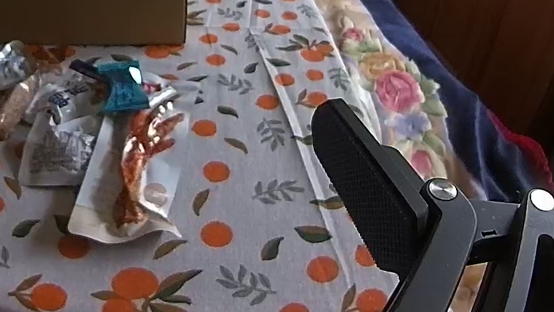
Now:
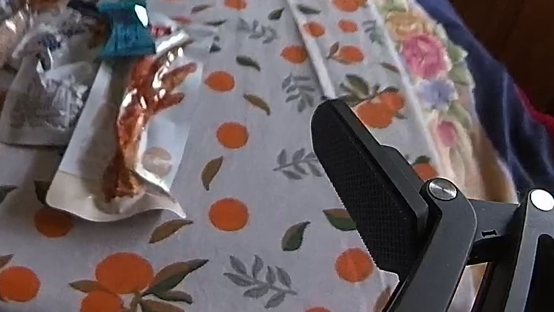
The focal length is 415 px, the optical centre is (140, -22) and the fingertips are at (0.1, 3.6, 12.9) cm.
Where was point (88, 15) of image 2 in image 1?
[88, 76]
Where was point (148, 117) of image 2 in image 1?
[146, 159]
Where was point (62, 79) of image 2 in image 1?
[72, 130]
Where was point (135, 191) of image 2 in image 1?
[140, 218]
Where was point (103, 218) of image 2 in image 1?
[114, 240]
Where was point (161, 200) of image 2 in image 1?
[161, 224]
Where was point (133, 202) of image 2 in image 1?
[139, 227]
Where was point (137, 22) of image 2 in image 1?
[132, 81]
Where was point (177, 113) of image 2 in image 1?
[169, 156]
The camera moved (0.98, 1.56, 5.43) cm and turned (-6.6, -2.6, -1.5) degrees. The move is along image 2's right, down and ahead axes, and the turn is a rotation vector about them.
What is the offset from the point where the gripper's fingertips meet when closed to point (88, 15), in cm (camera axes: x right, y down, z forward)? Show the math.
In image 1: (88, 76)
Lens distortion: small
Corrected for the turn = (88, 76) rotated by (6.6, 2.6, 1.5) degrees = (106, 25)
Shift in x = 106 - 88 = 18 px
Pixels from centre = 106 - 140 = -34 px
Depth = (focal length * move right - pixels from centre * move ahead) / shift = (415 * 0.98 - (-34) * 5.43) / 18 = (406.7 - (-184.62)) / 18 = 591.32 / 18 = 32.9 cm
Right of the camera = (x - centre x) * depth / focal length = (88 - 140) * 32.9 / 415 = -4.1 cm
Down from the camera = (y - centre y) * depth / focal length = (15 - (-22)) * 32.9 / 415 = 2.9 cm
From the fingertips = (right, down, depth) - fingertips = (-4.1, 2.9, 32.9) - (0.1, 3.6, 12.9) = (-4.2, -0.7, 20.0) cm
Between the fingers? no
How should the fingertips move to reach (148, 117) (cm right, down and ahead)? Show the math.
In image 1: (146, 159)
Lens distortion: large, but it has little effect on this depth
Corrected for the turn = (146, 159) rotated by (6.6, 2.6, 1.5) degrees = (160, 105)
Shift in x = 160 - 148 = 12 px
Pixels from centre = 160 - 140 = 20 px
Depth = (focal length * move right - pixels from centre * move ahead) / shift = (415 * 0.98 - 20 * 5.43) / 12 = (406.7 - 108.6) / 12 = 298.1 / 12 = 24.8 cm
Right of the camera ≈ 0.5 cm
Down from the camera ≈ 8.6 cm
From the fingertips = (right, down, depth) - fingertips = (0.5, 8.6, 24.8) - (0.1, 3.6, 12.9) = (0.4, 5.0, 11.9) cm
Between the fingers? no
